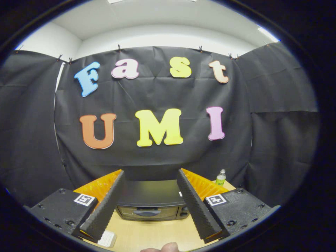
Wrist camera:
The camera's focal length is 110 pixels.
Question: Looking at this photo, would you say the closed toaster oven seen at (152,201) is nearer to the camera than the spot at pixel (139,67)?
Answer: Yes.

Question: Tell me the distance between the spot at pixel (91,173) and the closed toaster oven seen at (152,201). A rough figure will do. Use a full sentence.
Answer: The Euclidean distance from the spot at pixel (91,173) to the closed toaster oven seen at (152,201) measures 66 cm.

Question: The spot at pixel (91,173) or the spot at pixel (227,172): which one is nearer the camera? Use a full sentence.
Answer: Between the spot at pixel (91,173) and the spot at pixel (227,172), the lens is nearest to the spot at pixel (91,173).

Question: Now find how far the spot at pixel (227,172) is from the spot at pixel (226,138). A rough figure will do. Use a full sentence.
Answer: Measured in 3D, the distance from the spot at pixel (226,138) to the spot at pixel (227,172) is 37 cm.

